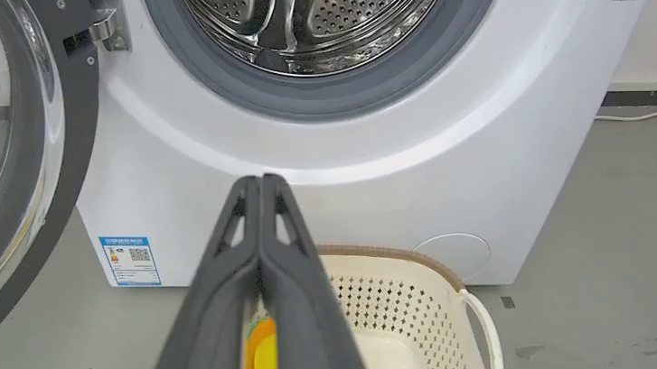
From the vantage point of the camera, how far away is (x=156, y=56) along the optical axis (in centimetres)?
43.1

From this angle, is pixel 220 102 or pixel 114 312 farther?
pixel 114 312

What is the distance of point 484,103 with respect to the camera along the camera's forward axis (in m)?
0.49

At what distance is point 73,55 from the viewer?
1.149 ft

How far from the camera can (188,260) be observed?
0.61 meters

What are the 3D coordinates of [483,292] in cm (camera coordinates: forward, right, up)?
(71.7, 23.3, -16.7)

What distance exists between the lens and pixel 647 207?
0.88 metres

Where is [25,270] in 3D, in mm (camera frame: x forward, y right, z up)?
(360, -269, -78)

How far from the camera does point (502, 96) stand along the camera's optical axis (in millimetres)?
483

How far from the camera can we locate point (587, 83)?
0.47m

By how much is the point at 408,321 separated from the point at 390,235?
119mm

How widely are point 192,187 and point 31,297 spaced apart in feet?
1.24

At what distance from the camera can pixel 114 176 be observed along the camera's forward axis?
1.643 feet

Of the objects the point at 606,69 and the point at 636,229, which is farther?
the point at 636,229

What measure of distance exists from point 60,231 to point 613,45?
0.56 meters

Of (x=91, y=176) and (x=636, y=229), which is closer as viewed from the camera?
(x=91, y=176)

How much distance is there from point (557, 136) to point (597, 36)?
0.376ft

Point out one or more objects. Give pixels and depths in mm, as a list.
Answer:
- cream basket (474, 354): 489 mm
- white washing machine (419, 145): 521 mm
